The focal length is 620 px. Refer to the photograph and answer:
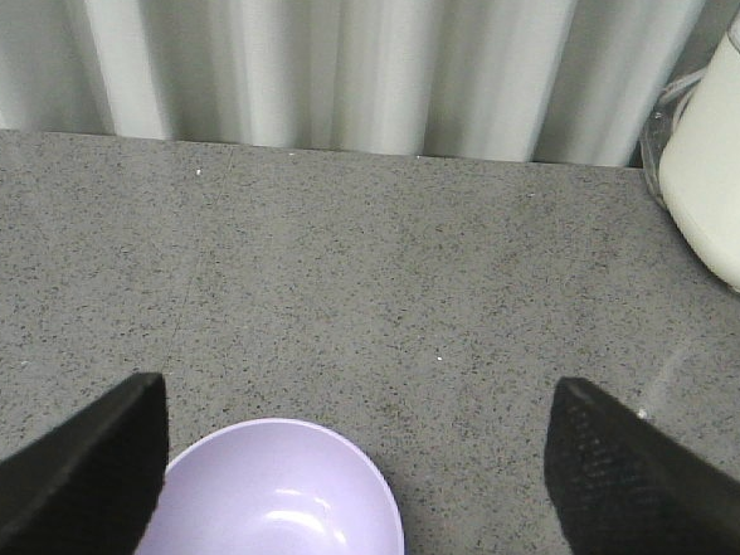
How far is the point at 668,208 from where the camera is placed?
570mm

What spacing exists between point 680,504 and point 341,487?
293 mm

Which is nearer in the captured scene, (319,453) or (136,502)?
(136,502)

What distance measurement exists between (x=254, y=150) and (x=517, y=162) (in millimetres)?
271

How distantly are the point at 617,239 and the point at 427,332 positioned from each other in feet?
0.704

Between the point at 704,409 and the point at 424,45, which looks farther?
the point at 424,45

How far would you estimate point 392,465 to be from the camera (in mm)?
403

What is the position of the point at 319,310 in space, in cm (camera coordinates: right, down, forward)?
(-4.0, 2.6, 49.1)

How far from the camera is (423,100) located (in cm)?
61.3

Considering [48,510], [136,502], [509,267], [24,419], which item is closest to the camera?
[48,510]

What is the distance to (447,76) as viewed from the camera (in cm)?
62.1

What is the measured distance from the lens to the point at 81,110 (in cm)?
65.7

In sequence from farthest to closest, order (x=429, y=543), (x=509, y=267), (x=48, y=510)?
(x=509, y=267) → (x=429, y=543) → (x=48, y=510)

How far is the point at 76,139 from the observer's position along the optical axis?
0.630 m

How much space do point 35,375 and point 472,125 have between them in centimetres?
47.1

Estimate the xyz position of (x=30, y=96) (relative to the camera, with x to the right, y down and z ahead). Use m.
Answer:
(-0.339, -0.181, 0.622)

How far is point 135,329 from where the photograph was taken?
1.537 feet

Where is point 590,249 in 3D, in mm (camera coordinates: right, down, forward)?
(196, -25, 560)

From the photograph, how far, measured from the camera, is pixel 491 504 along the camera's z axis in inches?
15.37

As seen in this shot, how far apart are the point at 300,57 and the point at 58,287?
0.295 metres

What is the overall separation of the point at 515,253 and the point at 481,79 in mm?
197

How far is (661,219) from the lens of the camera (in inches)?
23.37

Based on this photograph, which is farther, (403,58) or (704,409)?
(403,58)
